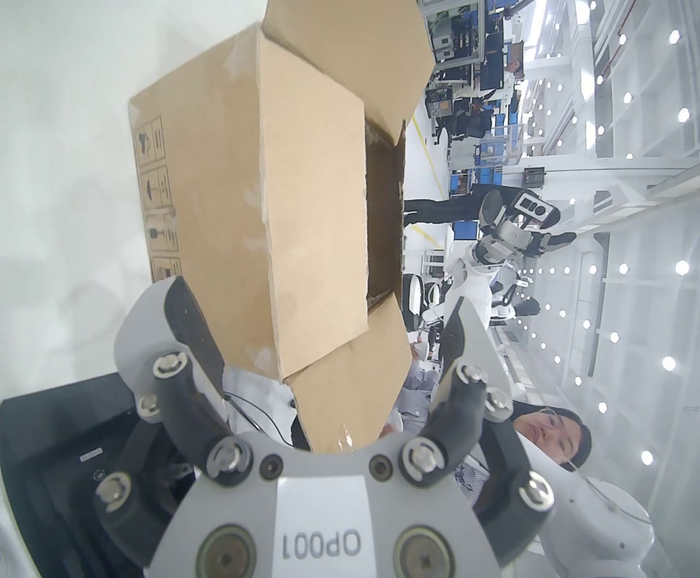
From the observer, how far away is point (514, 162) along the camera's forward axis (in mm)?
7118

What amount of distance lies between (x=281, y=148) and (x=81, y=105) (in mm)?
183

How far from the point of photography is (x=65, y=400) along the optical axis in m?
0.471

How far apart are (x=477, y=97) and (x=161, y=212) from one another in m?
6.676

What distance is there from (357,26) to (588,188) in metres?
9.560

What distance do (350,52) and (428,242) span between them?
5.491m

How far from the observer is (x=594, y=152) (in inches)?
240.28

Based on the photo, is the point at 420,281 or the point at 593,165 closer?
the point at 420,281

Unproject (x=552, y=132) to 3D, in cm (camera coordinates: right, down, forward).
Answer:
(583.0, -405.8, 652.0)

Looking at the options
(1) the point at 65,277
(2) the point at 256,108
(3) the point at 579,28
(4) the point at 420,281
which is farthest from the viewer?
(3) the point at 579,28

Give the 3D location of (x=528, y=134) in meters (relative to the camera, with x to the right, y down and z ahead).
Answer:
(5.389, -4.126, 6.843)

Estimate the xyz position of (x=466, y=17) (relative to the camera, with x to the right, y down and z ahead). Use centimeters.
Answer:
(187.3, -374.8, 334.1)

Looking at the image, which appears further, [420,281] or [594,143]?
[594,143]

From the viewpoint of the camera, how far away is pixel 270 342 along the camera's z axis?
189 millimetres

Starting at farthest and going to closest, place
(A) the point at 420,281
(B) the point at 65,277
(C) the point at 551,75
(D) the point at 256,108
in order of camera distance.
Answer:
(C) the point at 551,75
(A) the point at 420,281
(B) the point at 65,277
(D) the point at 256,108

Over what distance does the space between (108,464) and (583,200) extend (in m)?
9.956

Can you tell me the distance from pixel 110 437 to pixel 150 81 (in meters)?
0.685

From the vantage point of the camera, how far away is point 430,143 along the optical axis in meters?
4.934

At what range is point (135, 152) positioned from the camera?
233 mm

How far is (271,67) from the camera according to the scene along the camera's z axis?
159 millimetres

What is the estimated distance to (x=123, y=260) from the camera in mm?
237

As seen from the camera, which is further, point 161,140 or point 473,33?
point 473,33

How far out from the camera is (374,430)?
11.57 inches
